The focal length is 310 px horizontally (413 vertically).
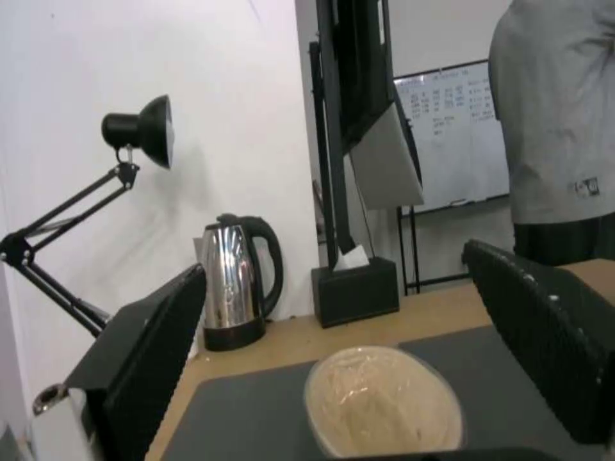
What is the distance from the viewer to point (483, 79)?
2588mm

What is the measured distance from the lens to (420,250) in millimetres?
3140

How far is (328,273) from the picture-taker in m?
0.785

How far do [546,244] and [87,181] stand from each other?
156.0cm

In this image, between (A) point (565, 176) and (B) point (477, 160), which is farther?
(B) point (477, 160)

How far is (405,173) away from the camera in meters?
1.791

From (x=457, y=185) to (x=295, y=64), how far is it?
90.28 inches

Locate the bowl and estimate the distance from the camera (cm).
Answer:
[385, 404], 37.0 cm

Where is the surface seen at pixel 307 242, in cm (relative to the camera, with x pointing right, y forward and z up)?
(0.2, 85.6, -1.9)

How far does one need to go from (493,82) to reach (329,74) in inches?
30.56

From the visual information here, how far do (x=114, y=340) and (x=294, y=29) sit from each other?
0.855m

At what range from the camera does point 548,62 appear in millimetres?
1053

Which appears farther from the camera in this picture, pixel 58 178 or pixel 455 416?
pixel 58 178

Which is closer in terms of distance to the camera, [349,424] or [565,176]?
[349,424]

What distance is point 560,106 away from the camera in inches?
41.85

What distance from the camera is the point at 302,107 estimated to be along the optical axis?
83.8 cm

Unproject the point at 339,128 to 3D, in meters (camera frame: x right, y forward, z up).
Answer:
(0.103, 0.974, 0.248)

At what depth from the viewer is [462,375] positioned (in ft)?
1.561
